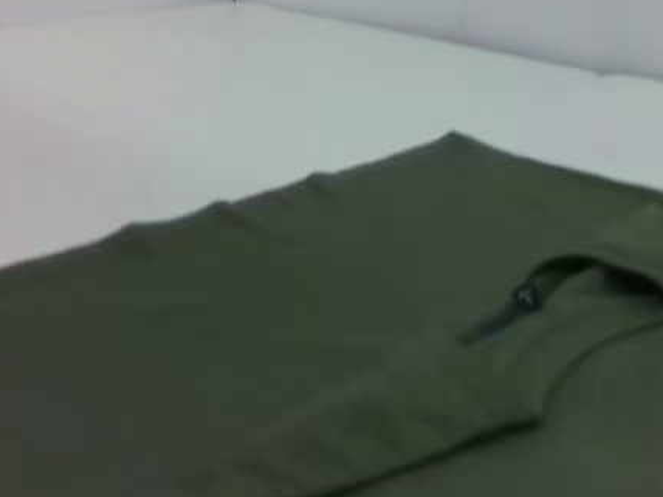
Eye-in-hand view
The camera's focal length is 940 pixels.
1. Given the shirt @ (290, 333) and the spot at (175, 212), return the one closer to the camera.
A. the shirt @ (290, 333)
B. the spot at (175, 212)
A. the shirt @ (290, 333)
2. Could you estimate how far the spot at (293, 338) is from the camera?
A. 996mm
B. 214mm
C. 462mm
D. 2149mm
C. 462mm
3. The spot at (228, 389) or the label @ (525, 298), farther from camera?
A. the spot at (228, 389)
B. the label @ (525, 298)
B. the label @ (525, 298)
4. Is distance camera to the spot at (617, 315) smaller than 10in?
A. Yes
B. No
B. No
